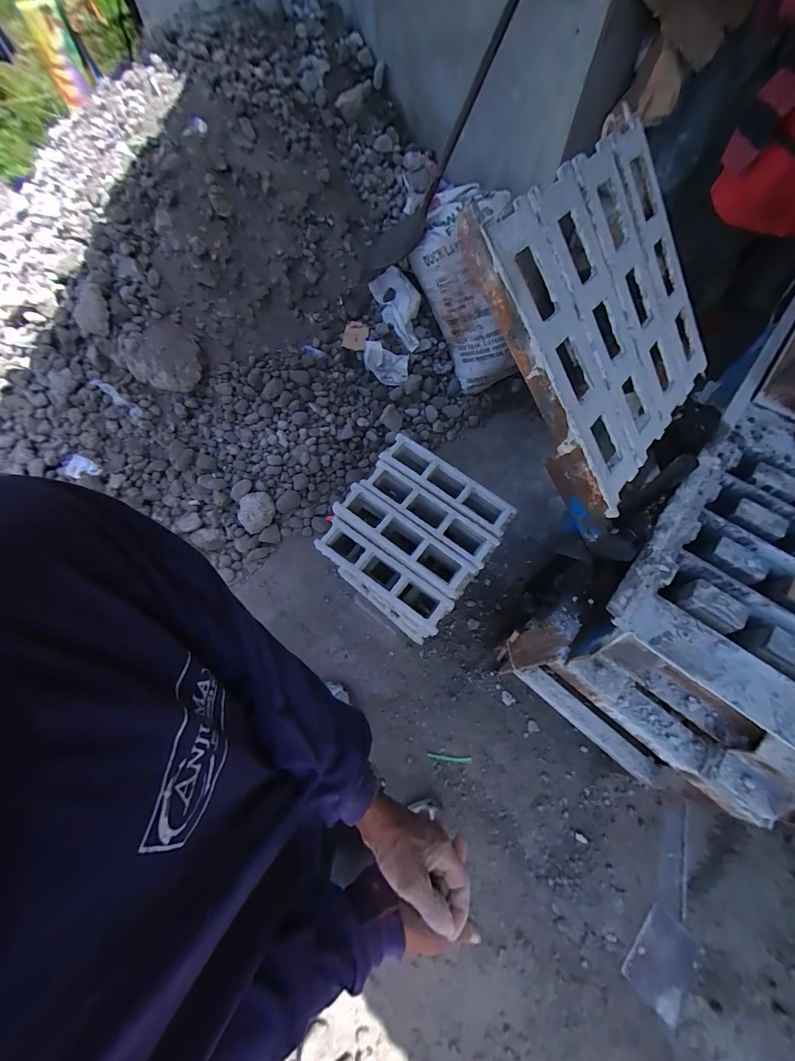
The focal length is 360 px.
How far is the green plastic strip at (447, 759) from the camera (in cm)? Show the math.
Opposite edges: (427, 756), (472, 761)
Actual span: about 14.6 cm
Apparent span = sqrt((472 - 427)^2 + (761 - 756)^2) = 45 px
Depth = focal length * actual span / apparent span = 360 * 14.6 / 45 = 116.8 cm
